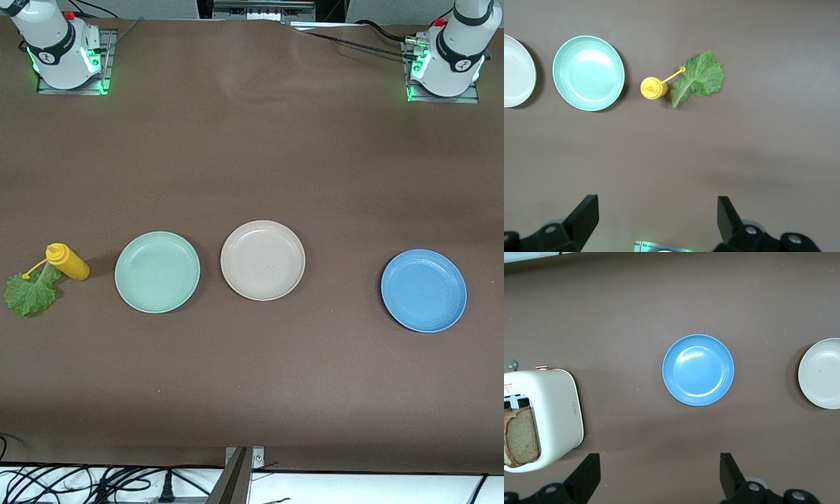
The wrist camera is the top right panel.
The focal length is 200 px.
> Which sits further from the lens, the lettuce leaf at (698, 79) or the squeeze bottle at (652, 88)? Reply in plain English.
Of the two, the squeeze bottle at (652, 88) and the lettuce leaf at (698, 79), the farther is the lettuce leaf.
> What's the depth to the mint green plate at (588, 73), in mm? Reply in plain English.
In this image, the depth of the mint green plate at (588, 73) is roughly 568 mm.
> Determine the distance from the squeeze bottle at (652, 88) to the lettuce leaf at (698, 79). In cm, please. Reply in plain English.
As the crow flies, the squeeze bottle at (652, 88) to the lettuce leaf at (698, 79) is 16.9 cm.
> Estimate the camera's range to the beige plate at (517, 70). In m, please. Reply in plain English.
The beige plate at (517, 70) has a depth from the camera of 0.566 m.
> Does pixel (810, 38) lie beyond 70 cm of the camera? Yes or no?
No.
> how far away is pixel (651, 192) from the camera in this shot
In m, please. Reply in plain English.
In this image, the depth of pixel (651, 192) is roughly 0.639 m.
